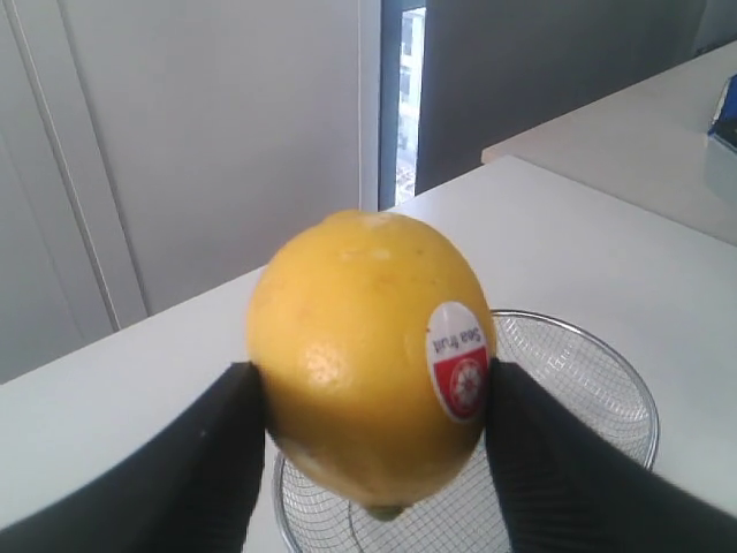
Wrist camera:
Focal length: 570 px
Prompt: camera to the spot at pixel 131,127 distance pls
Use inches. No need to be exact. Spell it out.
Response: Thirty-three inches

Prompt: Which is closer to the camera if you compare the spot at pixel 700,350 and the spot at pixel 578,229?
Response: The spot at pixel 700,350

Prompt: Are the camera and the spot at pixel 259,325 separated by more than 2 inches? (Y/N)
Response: Y

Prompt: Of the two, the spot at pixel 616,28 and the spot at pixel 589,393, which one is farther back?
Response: The spot at pixel 616,28

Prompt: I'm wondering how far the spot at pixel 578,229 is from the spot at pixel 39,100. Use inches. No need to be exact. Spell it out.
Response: Twenty-eight inches

